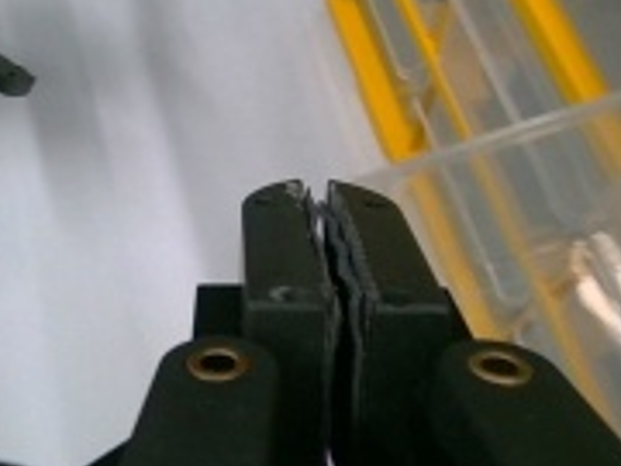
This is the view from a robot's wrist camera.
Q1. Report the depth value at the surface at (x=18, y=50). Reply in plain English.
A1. From the viewpoint of this photo, the surface at (x=18, y=50) is 49.7 centimeters away.

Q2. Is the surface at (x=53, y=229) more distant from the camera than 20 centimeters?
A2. Yes

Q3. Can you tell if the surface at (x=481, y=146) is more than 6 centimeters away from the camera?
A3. Yes

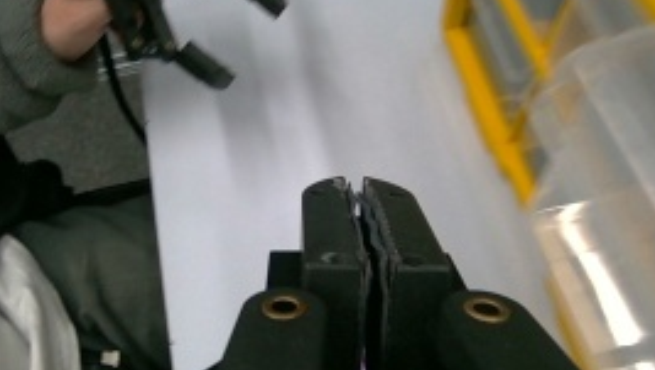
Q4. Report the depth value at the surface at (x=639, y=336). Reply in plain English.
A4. From the viewpoint of this photo, the surface at (x=639, y=336) is 28.8 centimeters away.

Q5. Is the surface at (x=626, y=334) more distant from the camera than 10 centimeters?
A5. Yes

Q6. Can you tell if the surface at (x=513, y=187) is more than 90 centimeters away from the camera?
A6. No

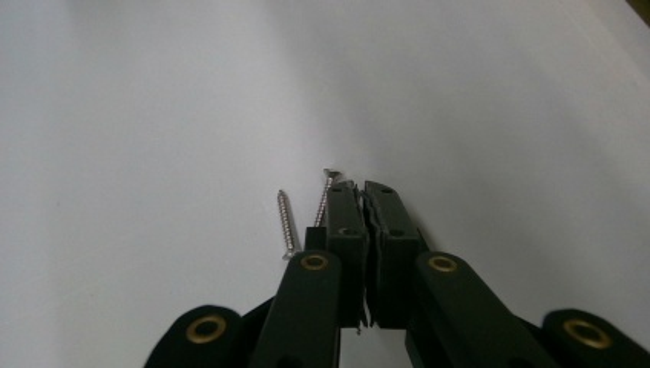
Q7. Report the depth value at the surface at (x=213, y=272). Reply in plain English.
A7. From the viewpoint of this photo, the surface at (x=213, y=272) is 11.0 centimeters away.

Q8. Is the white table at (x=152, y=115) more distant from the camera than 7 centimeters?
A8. Yes

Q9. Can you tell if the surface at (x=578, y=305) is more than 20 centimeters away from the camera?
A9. No

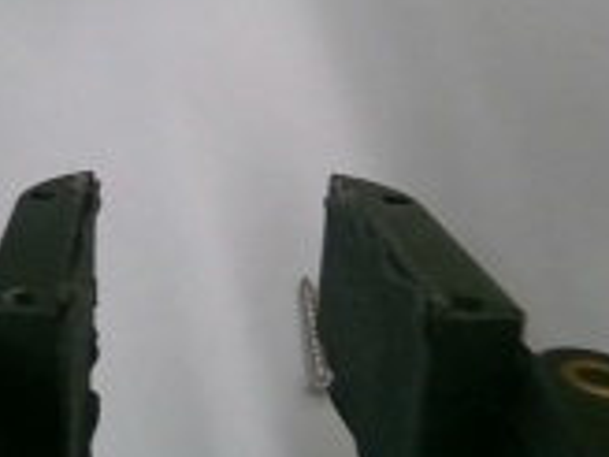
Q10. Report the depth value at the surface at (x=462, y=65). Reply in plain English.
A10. From the viewpoint of this photo, the surface at (x=462, y=65) is 19.5 centimeters away.

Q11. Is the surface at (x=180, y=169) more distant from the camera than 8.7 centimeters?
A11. Yes

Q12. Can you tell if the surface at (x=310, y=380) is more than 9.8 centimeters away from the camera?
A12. Yes

